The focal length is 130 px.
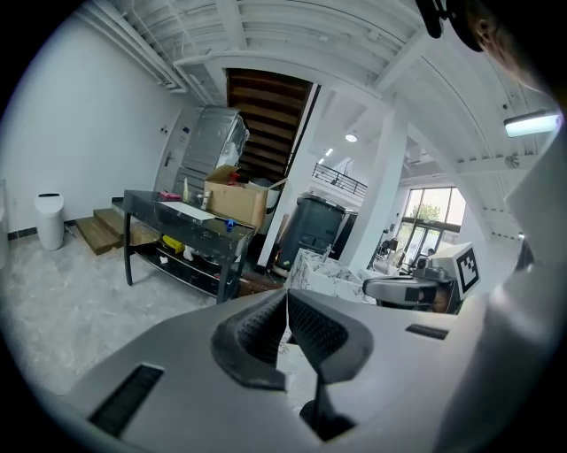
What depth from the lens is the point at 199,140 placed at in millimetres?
1244

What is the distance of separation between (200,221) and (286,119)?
2044mm

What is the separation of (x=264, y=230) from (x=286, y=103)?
1935 mm

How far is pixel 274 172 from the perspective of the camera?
9.739 feet

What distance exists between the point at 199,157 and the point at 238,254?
126.5 centimetres

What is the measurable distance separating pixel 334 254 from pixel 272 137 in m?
2.239

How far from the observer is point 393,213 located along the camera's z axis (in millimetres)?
6157

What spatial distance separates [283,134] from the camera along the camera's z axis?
6.689 feet

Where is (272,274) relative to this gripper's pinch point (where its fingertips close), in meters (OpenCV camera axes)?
(-0.128, 0.536, 1.375)

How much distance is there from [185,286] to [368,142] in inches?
311.06

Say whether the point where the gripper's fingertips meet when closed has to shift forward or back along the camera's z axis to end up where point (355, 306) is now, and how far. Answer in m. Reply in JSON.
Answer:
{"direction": "back", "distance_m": 0.037}

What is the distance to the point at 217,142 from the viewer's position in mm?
1262

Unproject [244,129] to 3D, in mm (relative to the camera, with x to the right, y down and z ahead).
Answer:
(-508, -1271, 1542)

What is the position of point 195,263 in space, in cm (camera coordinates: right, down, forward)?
(-77.7, 35.1, 104.1)

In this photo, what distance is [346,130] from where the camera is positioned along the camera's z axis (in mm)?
4993

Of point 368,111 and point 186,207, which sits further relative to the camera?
point 368,111

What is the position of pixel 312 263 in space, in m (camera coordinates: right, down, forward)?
(0.245, 0.329, 1.075)

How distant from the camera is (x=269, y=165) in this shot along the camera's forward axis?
8.946 ft

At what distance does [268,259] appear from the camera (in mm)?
1456

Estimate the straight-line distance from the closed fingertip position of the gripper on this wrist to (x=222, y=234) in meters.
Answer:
0.648

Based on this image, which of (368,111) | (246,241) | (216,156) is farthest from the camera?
(368,111)

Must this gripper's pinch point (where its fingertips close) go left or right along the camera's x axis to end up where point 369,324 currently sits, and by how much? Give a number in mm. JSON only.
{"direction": "right", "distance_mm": 35}

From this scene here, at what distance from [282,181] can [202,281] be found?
1017 mm

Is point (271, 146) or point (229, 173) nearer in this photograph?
point (229, 173)

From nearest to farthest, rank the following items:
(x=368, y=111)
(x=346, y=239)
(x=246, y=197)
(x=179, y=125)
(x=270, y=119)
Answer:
(x=246, y=197) → (x=346, y=239) → (x=270, y=119) → (x=179, y=125) → (x=368, y=111)

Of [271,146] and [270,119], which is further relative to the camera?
[271,146]

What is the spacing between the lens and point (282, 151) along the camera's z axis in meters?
2.351
